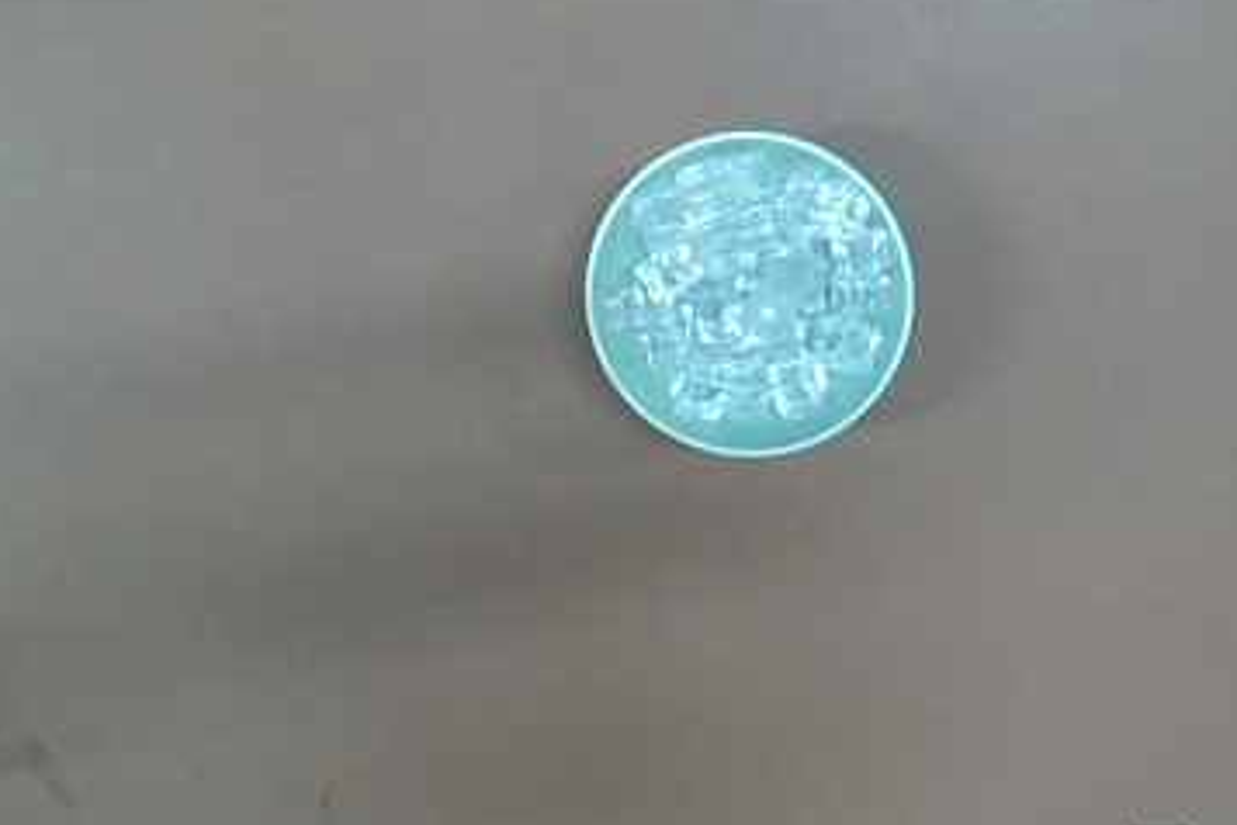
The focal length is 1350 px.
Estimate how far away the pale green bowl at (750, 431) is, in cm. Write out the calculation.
Actual size ≈ 13.5 cm
Edge pixels: (587, 294), (913, 294)
Apparent size = 913 − 587 = 326 px
Depth = focal length × actual size ÷ apparent size = 1350 × 13.5 ÷ 326 = 55.9 cm
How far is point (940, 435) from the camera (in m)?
0.616
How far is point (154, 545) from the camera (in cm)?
62.6
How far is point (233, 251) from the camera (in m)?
0.600
